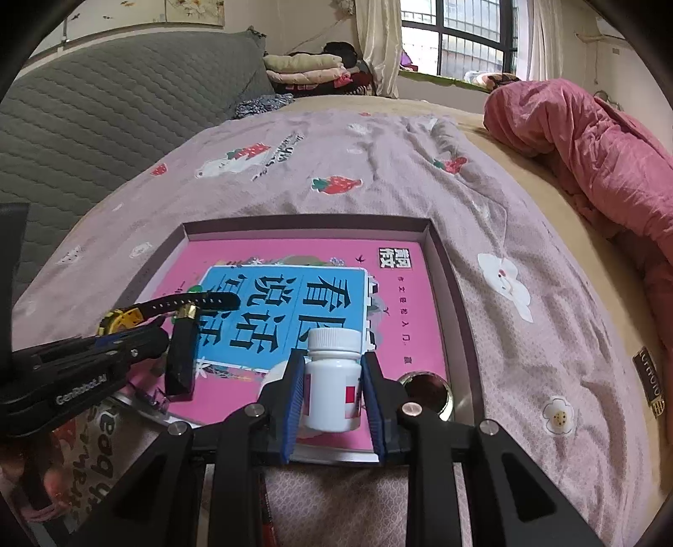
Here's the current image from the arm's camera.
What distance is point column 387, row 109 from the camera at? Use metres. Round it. 0.87 m
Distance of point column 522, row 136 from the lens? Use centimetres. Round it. 49 cm
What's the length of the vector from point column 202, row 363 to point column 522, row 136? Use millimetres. 883 mm
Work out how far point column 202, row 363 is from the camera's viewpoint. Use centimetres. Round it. 18 cm
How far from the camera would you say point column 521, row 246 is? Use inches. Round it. 10 in
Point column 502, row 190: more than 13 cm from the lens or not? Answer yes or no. Yes
